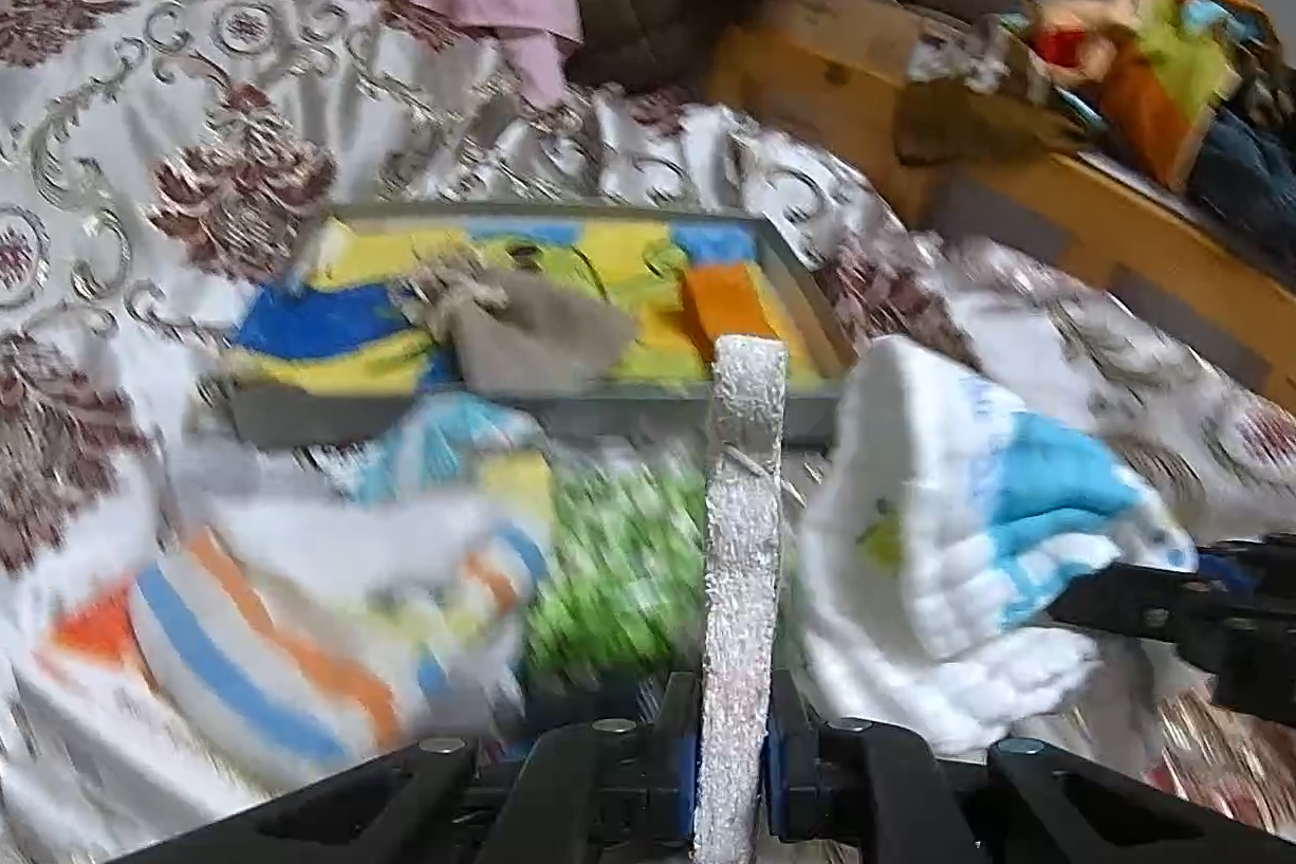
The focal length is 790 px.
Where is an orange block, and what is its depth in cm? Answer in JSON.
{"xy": [733, 308], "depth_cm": 47.8}
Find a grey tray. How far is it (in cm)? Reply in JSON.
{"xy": [553, 414], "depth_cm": 38.5}
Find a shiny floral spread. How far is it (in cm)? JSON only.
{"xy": [89, 196], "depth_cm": 37.9}
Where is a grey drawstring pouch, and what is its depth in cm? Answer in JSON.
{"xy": [538, 338], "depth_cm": 43.4}
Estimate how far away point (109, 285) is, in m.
0.390
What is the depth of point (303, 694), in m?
0.185
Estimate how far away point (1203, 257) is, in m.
0.488
